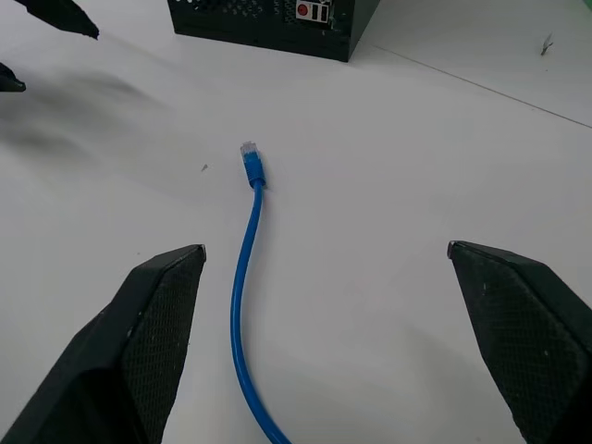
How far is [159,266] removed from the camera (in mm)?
78

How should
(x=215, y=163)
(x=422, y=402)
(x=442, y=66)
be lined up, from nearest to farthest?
1. (x=422, y=402)
2. (x=215, y=163)
3. (x=442, y=66)

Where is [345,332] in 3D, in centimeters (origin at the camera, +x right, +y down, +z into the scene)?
(2.4, 5.0, 16.3)

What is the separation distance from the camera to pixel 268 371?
15.2 centimetres

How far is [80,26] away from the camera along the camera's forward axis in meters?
0.260

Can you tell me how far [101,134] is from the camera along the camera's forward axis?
25.8 centimetres

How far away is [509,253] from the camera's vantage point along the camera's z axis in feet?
0.273

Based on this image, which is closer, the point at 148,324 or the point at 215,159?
the point at 148,324

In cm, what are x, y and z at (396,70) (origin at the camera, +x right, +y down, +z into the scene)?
(9.2, -13.2, 31.8)

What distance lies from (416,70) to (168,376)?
1.056 ft

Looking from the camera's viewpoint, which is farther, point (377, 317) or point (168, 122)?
point (168, 122)

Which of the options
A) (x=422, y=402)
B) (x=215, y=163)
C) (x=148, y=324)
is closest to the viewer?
(x=148, y=324)

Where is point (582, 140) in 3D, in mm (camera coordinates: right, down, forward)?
(206, -58, 255)

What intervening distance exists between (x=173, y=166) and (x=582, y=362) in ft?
0.741

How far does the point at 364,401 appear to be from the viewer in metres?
0.143

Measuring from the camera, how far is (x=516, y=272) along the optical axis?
0.243 feet

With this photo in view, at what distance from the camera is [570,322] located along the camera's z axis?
0.061m

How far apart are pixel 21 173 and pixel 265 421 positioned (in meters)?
0.220

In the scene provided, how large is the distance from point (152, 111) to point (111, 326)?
0.248 m

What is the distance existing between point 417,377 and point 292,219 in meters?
0.101

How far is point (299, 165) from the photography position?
0.235 meters

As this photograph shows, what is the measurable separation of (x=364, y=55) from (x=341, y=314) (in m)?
0.265
